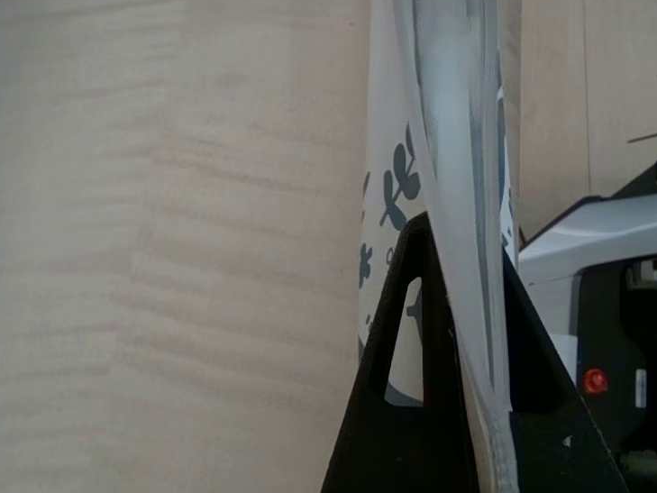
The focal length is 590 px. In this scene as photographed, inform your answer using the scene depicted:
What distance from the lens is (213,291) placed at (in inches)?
7.92

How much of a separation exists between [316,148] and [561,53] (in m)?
0.983

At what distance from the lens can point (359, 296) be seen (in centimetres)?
19.0

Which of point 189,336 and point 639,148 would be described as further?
point 639,148

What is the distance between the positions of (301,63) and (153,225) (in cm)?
7.9

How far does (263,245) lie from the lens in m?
0.202

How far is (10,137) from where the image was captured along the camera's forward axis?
23.8 cm

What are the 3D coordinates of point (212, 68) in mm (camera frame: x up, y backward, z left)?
(67, -227, 43)

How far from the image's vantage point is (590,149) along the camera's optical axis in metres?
0.975

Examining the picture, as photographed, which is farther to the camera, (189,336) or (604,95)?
(604,95)

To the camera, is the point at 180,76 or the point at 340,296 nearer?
the point at 340,296

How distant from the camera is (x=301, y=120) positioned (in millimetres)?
213

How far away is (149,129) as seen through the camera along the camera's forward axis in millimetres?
225

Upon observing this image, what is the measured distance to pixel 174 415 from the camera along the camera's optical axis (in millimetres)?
192

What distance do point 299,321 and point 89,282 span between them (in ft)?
0.251

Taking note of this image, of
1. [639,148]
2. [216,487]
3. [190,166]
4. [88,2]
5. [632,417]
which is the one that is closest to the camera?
[216,487]

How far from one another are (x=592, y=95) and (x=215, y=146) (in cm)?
96.3

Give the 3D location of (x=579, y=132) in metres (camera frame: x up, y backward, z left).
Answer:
(0.202, -0.987, -0.442)

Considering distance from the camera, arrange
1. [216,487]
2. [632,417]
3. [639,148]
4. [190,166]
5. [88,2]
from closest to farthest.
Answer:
[216,487]
[190,166]
[88,2]
[632,417]
[639,148]

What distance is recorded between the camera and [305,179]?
206mm

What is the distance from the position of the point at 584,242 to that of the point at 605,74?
487 millimetres

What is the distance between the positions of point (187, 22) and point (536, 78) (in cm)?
93.1

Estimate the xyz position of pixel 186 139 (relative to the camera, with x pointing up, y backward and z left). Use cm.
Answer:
(3.9, -22.1, 5.1)
